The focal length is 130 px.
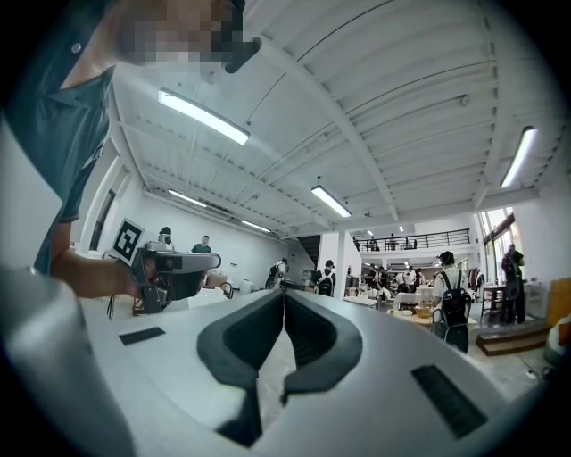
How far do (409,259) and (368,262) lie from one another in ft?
7.189

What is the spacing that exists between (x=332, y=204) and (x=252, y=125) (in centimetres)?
180.7

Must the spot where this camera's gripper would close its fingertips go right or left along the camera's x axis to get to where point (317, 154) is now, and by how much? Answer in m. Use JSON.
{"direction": "right", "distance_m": 0.433}

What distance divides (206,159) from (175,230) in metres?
3.266

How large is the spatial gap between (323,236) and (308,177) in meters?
2.619

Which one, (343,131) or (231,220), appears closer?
(343,131)

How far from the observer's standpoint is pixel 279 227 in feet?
15.908

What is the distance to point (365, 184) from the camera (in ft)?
7.001

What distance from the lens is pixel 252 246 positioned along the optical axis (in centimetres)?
531.6

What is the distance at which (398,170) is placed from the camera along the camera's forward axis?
5.232ft

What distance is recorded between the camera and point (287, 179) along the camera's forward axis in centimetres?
244.7

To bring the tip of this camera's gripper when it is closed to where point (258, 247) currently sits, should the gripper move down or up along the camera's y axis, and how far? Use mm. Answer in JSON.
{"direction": "down", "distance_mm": 834}

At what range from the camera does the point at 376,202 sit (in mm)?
2543

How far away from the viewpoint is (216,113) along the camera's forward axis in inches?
41.35

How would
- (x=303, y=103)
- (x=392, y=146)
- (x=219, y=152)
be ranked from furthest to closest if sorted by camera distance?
(x=219, y=152) → (x=392, y=146) → (x=303, y=103)

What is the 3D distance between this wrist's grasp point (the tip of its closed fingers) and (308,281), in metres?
5.203

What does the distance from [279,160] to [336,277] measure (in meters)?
3.174

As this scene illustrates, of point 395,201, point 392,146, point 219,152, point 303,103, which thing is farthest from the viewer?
point 395,201

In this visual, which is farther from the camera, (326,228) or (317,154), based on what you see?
(326,228)

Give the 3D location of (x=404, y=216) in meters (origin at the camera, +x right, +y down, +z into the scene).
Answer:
(2.735, -0.226, 2.548)

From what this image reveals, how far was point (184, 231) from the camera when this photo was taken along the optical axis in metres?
3.950

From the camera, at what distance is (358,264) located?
566.0 cm

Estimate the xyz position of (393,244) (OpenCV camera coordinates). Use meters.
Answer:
(5.250, 0.892, 5.647)

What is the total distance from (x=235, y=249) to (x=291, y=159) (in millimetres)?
4096

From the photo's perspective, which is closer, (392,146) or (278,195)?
(392,146)

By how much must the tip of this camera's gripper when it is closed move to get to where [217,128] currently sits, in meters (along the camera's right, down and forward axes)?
(-0.756, -1.115, 1.080)

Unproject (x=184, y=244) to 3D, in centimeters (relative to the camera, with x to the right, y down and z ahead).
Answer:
(-350.9, 61.4, 392.7)
